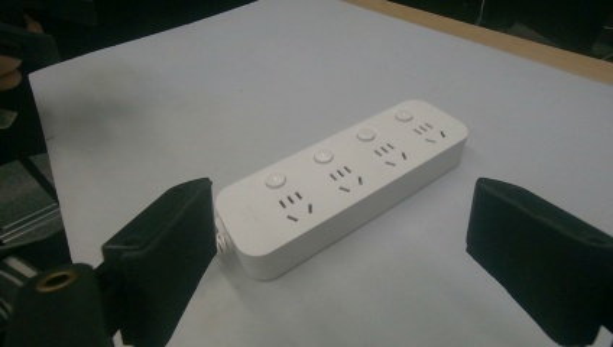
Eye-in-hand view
- What's the range from the camera to the socket at (292, 207), in cm?
= 20.9
- I need the width of the socket at (292, 207). Give it in cm.
= 7.2
